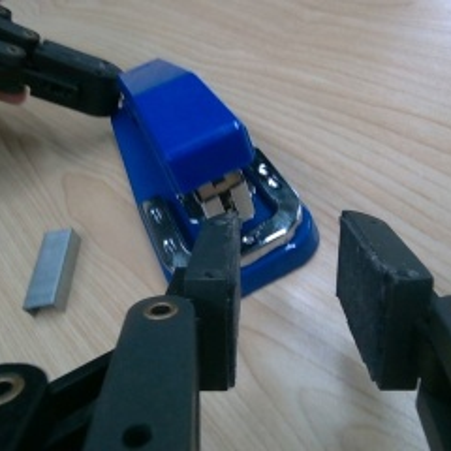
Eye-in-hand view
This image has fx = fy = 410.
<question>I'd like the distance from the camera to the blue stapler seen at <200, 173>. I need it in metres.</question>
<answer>0.109 metres</answer>
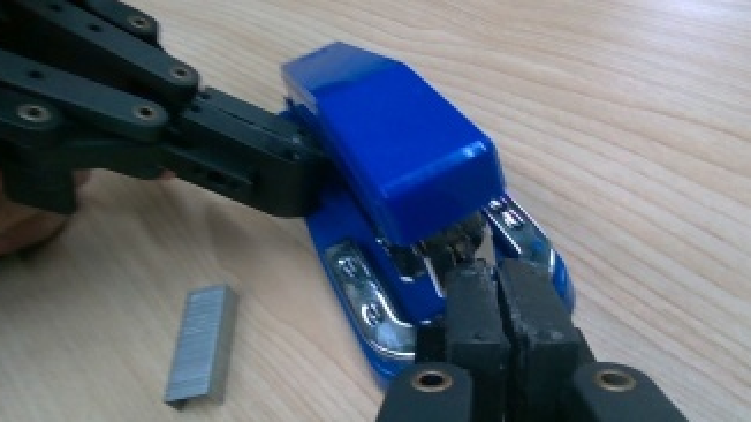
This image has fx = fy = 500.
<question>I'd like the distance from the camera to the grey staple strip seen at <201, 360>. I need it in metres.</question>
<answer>0.136 metres</answer>
